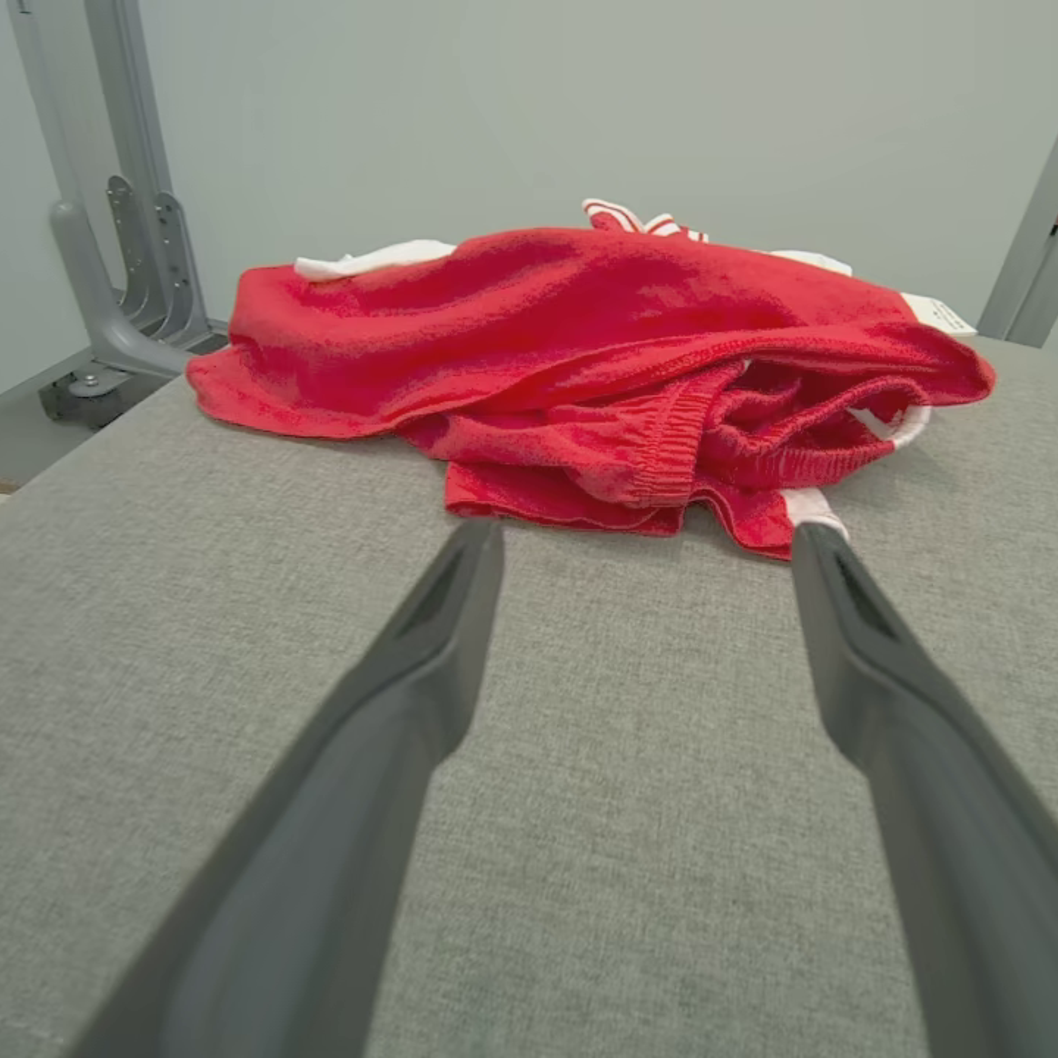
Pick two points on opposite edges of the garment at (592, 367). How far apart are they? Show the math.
Real size ≈ 28.6 cm
Edge pixels: (232, 319), (925, 413)
Apparent size = √((925 − 232)² + (413 − 319)²) = 699 px
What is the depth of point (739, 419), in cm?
27.1
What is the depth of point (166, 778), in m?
0.185
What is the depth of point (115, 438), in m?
0.292
